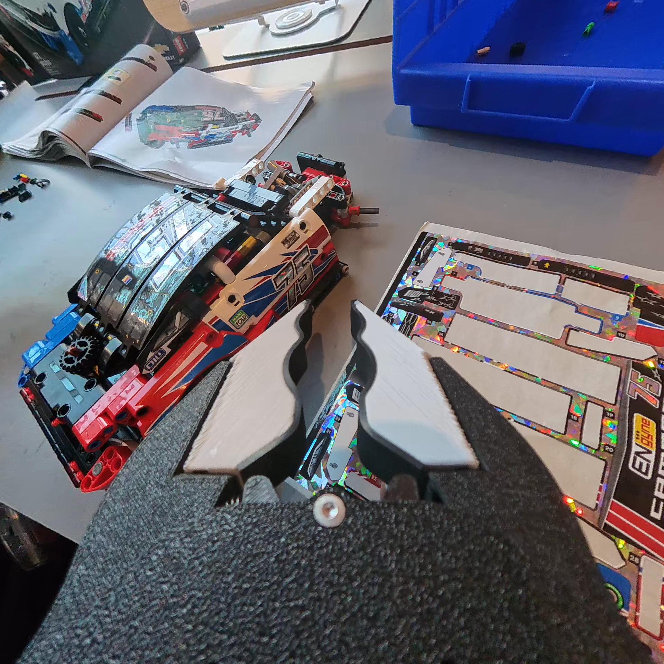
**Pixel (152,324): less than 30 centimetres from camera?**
yep

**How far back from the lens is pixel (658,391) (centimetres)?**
13.5 centimetres

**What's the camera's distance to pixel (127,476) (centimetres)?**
6.1 centimetres

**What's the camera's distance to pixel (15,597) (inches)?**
8.7 inches

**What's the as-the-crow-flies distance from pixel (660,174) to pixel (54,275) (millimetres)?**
521 millimetres

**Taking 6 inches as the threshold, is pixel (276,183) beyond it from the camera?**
yep

